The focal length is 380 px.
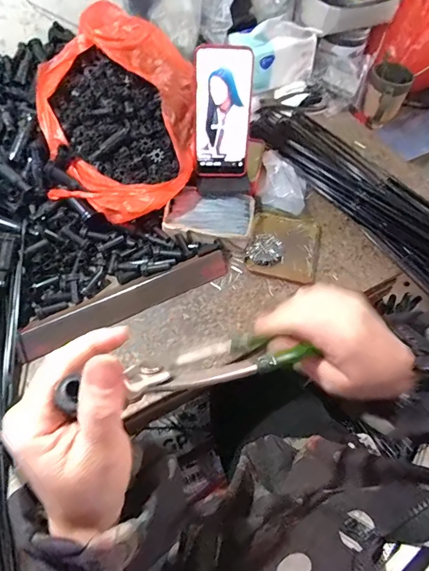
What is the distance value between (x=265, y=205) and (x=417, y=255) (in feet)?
0.78

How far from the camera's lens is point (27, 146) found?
20.34 inches

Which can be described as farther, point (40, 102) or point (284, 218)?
point (284, 218)

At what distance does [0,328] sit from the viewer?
447 mm

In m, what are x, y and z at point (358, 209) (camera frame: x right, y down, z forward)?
(0.225, -0.119, 0.589)

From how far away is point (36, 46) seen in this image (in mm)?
657

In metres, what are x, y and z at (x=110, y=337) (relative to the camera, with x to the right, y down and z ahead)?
(-0.059, 0.029, 0.216)

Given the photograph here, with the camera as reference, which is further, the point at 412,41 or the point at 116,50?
the point at 412,41

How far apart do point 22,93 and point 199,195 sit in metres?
0.35

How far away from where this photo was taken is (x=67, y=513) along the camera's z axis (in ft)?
0.65

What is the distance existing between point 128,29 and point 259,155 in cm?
25.8

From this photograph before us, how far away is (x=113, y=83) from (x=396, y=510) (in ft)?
1.96

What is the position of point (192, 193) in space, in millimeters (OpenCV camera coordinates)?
(-33, -137, 565)

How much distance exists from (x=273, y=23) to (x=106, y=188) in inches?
16.67

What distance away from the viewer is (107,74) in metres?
0.55

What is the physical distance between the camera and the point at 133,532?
199 millimetres

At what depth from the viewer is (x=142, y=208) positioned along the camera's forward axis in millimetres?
513

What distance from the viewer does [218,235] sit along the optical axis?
542mm

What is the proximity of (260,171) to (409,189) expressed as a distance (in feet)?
0.88

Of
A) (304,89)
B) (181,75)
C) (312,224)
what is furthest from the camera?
(304,89)

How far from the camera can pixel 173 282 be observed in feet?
1.74

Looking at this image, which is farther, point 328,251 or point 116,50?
point 328,251

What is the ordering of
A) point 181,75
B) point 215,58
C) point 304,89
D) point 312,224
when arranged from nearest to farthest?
point 215,58
point 181,75
point 312,224
point 304,89
